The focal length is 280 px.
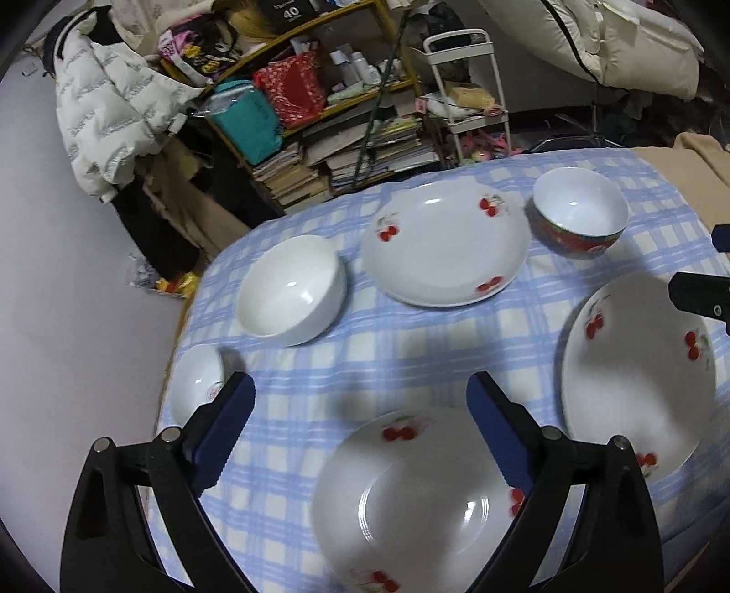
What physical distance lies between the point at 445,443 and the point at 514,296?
150 mm

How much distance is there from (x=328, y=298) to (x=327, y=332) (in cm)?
5.9

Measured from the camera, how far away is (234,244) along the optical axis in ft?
1.815

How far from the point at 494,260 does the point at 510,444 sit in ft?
0.790

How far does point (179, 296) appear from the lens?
3.448 feet

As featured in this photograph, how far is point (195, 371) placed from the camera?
32.3 cm

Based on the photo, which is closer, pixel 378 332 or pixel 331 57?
pixel 378 332

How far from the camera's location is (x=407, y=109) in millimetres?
842

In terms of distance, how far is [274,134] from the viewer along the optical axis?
0.814m

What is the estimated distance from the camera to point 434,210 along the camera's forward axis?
1.138ft

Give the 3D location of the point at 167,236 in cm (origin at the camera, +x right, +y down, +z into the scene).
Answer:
(-72.4, -22.7, 85.6)

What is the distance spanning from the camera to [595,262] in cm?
21.8

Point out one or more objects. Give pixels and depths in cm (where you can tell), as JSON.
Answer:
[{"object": "small bowl", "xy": [198, 388], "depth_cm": 32.3}, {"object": "white puffer jacket", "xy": [109, 114]}, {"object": "blue checked tablecloth", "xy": [401, 356], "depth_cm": 26.2}, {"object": "red-sided bowl", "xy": [579, 215], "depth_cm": 24.8}, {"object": "plain white bowl", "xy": [291, 292], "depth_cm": 35.2}, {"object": "white trolley", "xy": [465, 52]}]

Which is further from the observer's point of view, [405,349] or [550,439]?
[405,349]

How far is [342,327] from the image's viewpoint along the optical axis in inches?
12.06

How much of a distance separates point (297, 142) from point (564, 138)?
103.1 cm

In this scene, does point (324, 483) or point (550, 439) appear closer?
point (550, 439)

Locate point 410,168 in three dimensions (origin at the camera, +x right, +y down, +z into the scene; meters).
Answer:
(0.184, -0.481, 0.966)
